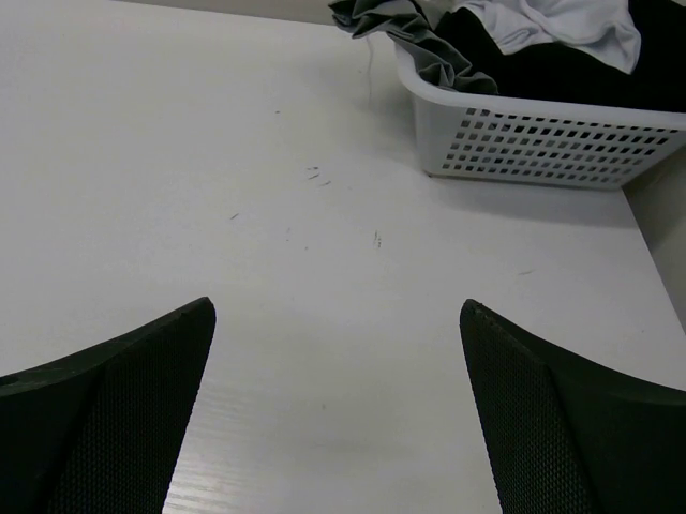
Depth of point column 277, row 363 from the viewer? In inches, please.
About 10.6 in
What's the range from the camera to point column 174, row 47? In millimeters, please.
About 492 mm
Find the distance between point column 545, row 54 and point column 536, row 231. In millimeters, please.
About 150 mm
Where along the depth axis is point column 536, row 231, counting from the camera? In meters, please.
About 0.357 m
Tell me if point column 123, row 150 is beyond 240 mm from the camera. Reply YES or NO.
YES
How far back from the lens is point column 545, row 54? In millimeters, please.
About 351 mm
